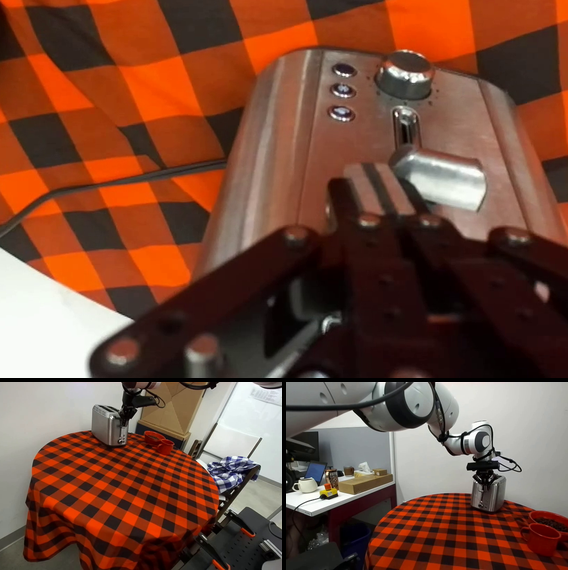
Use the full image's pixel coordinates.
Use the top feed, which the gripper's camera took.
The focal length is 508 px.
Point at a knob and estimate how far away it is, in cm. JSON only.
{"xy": [404, 76], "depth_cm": 23.4}
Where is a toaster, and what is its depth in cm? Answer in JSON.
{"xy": [280, 149], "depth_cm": 20.5}
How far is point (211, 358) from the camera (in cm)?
8.7
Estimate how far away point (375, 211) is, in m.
0.14
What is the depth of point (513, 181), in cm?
20.0
